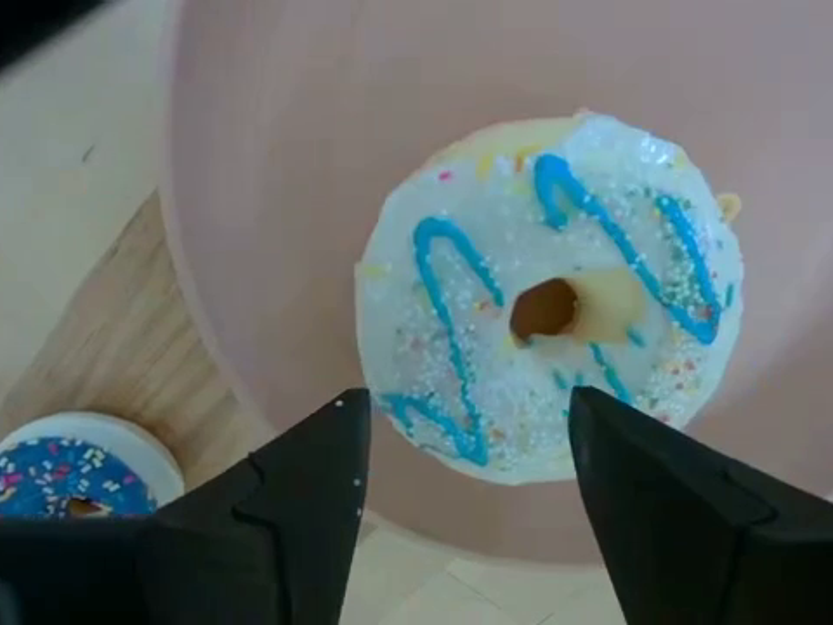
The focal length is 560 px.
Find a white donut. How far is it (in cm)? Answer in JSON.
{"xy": [564, 205], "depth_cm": 10.1}
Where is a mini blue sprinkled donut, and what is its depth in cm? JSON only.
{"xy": [51, 469], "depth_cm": 14.0}
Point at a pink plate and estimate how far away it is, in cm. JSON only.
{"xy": [811, 92], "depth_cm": 12.8}
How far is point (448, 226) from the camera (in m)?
0.103
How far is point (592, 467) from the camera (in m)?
0.094
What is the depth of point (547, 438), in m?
0.122
